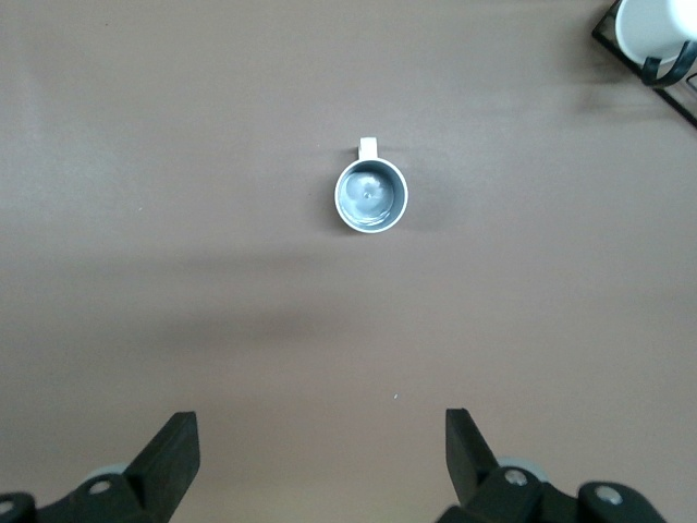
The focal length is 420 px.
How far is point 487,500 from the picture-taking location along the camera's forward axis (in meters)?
0.096

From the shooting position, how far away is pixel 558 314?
597 mm

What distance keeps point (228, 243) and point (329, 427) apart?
1.004 ft

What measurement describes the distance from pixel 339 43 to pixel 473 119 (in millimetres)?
199

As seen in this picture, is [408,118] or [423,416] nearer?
[408,118]

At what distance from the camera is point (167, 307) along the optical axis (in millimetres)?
591

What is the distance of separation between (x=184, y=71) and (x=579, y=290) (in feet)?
2.007

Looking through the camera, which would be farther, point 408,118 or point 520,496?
point 408,118

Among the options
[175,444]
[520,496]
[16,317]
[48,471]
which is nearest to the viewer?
[520,496]

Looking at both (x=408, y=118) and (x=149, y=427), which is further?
(x=149, y=427)

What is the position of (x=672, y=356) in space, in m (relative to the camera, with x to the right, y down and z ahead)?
(0.468, 0.136, 0.608)

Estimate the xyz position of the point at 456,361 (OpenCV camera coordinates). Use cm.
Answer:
(15.2, 14.1, 60.7)

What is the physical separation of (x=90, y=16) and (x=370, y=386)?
2.008 feet

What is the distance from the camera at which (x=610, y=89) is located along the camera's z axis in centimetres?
54.8

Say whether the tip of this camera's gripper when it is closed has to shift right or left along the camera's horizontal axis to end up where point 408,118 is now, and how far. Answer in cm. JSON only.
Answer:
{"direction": "right", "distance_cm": 8.7}

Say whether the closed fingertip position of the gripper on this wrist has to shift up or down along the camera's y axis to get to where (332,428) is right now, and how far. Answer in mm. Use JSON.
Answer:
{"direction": "down", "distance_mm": 185}

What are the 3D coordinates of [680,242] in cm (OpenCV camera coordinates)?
(45.8, -2.9, 58.1)

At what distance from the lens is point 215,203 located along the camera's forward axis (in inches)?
22.39

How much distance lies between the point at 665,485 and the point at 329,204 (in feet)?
2.184

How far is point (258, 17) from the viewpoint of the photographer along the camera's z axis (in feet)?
1.740

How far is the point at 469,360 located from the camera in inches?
23.89

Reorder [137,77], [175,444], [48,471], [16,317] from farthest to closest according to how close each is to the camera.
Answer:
1. [48,471]
2. [16,317]
3. [137,77]
4. [175,444]

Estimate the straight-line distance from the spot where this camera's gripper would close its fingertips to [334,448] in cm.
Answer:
51.2

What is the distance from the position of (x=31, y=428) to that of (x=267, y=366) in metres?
0.365

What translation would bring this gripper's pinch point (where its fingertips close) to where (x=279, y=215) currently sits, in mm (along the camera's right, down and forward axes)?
(-87, -125, 409)

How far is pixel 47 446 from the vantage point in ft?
2.038

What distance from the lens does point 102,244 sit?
575mm
